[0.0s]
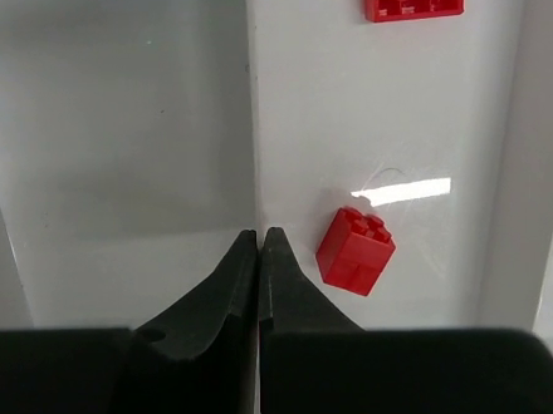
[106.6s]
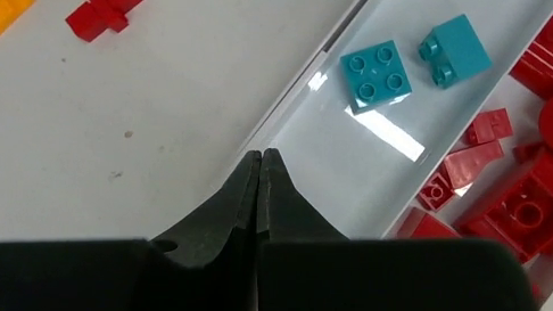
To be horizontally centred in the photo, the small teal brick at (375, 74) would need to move left.
